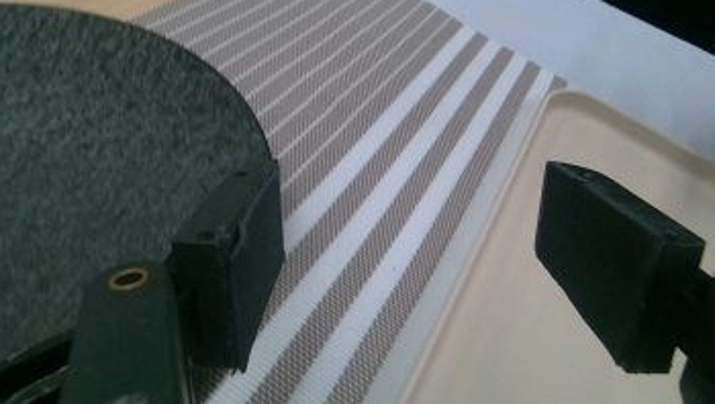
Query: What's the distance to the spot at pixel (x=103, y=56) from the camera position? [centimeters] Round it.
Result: 21
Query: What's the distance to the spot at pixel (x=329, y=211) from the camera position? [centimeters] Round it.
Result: 21
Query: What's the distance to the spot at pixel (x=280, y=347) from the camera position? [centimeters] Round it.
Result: 17
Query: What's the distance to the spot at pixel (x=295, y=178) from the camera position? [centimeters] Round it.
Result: 22
